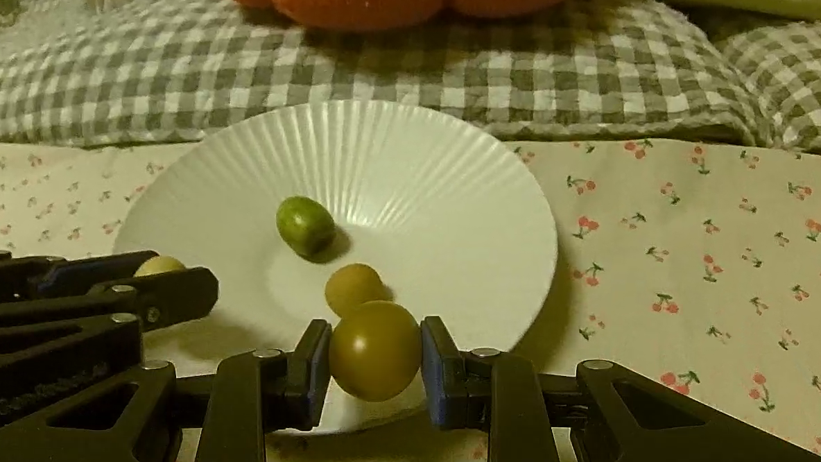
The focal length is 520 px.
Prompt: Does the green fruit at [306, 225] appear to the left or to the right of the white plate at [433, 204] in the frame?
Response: left

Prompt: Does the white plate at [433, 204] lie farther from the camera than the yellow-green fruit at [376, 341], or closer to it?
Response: farther

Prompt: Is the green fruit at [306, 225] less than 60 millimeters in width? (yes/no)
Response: yes

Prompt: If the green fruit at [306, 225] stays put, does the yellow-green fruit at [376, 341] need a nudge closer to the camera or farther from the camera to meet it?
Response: farther

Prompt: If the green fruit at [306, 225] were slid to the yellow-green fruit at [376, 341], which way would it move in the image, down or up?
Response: down

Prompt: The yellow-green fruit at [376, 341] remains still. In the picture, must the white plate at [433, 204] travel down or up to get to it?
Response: down

